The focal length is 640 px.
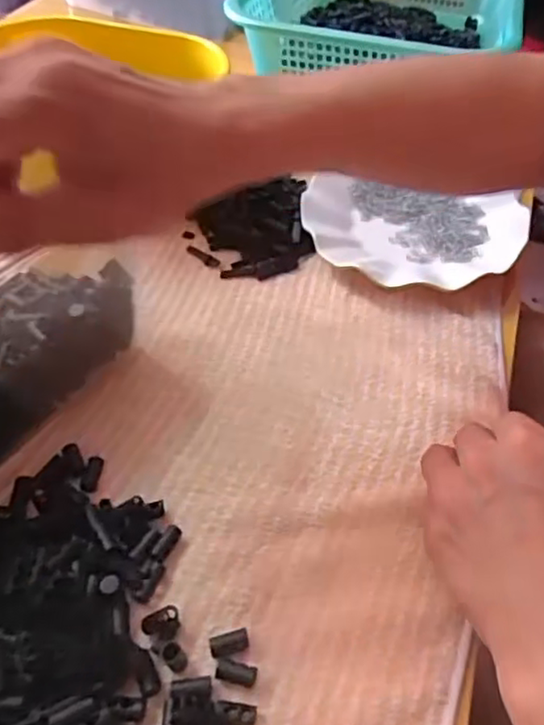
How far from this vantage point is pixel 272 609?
0.341 metres

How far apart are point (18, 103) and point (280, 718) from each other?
0.279 metres

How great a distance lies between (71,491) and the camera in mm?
379

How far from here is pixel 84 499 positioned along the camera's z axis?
0.375 m

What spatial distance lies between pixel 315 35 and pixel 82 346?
0.386 metres

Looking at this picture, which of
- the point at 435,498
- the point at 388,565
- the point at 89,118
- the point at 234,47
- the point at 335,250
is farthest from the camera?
the point at 234,47

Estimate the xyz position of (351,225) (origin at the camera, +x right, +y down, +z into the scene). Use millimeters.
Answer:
(68, -116, 521)

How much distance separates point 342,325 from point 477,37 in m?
0.568

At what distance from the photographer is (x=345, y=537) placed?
358mm

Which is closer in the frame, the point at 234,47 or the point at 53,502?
the point at 53,502

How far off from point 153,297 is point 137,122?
0.247 m

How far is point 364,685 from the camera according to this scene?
0.317 metres

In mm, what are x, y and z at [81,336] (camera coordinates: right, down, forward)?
(-106, -18, 380)

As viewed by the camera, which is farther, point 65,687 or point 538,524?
point 65,687

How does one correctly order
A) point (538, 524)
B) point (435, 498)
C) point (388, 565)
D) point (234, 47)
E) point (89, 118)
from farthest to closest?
point (234, 47), point (388, 565), point (435, 498), point (538, 524), point (89, 118)

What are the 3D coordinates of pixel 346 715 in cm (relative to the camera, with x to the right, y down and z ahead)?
(3.6, 15.7, 31.1)

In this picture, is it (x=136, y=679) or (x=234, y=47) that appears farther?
(x=234, y=47)

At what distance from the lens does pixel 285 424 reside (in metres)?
0.410

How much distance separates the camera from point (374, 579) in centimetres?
34.2

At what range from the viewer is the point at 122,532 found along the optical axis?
14.20 inches

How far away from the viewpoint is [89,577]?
33.8cm

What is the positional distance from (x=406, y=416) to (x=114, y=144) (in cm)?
25.1

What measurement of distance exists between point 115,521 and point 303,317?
0.609 ft
